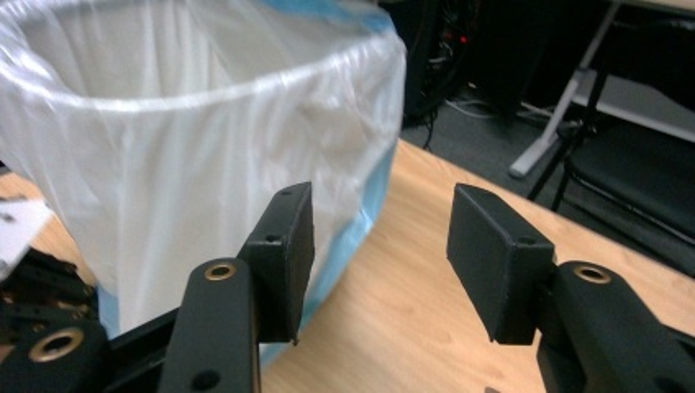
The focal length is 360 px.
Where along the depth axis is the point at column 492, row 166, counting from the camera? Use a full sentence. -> Measured from the camera, the point at column 492, row 166 is 162.1 cm away.
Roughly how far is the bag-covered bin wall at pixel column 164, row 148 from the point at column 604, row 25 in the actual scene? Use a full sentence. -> The real-world distance between the bag-covered bin wall at pixel column 164, row 148 and the point at column 604, row 25 is approximately 183.6 cm.
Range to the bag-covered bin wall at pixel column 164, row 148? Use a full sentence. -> Looking through the camera, the bag-covered bin wall at pixel column 164, row 148 is about 13.7 cm away.
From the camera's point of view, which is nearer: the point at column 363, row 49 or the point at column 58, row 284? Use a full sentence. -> Of the point at column 363, row 49 and the point at column 58, row 284, nearest the camera position is the point at column 363, row 49.
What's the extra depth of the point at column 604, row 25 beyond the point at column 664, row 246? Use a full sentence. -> Relative to the point at column 664, row 246, the point at column 604, row 25 is further back by 19.3 cm.
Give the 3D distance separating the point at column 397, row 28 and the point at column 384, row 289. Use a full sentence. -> distance from the point at column 397, row 28 to the point at column 384, row 289 is roughly 144.6 cm
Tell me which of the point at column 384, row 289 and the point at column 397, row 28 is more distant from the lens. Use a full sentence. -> Looking at the point at column 384, row 289 and the point at column 397, row 28, the one further back is the point at column 397, row 28.
